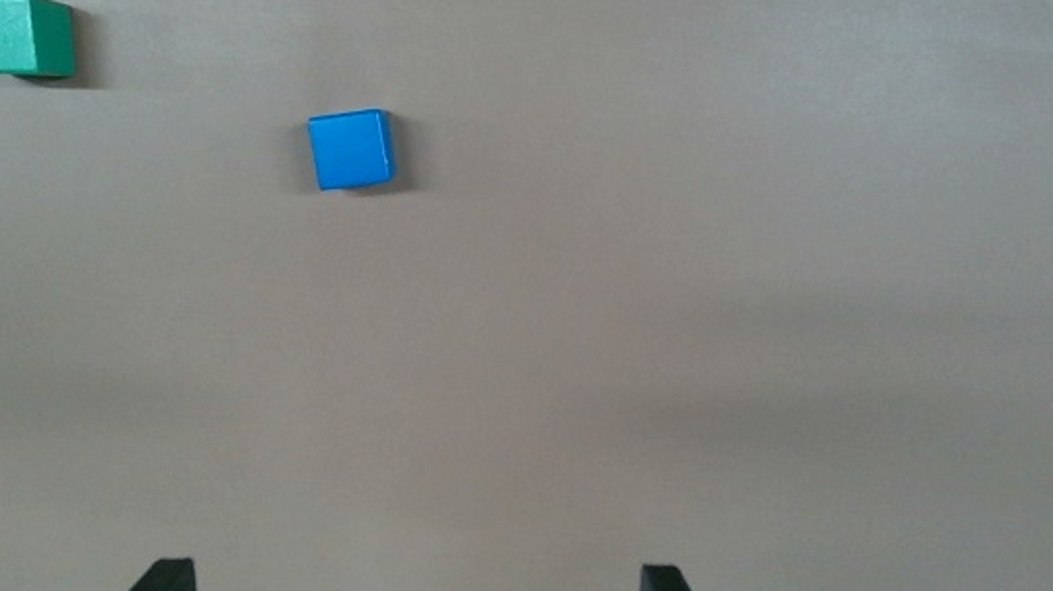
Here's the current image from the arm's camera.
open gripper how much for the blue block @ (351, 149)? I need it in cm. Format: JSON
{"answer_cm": 5.3}
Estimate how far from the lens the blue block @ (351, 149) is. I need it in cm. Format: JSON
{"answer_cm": 51.2}
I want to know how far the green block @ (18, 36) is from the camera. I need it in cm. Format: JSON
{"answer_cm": 48.9}
